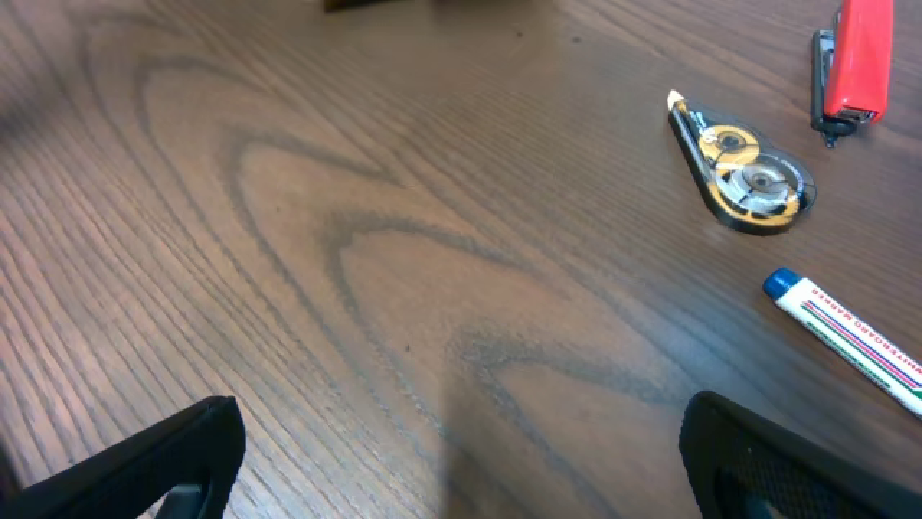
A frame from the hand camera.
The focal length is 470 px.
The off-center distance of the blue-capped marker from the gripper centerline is 6 inches to the right.
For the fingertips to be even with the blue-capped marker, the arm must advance 3 inches.
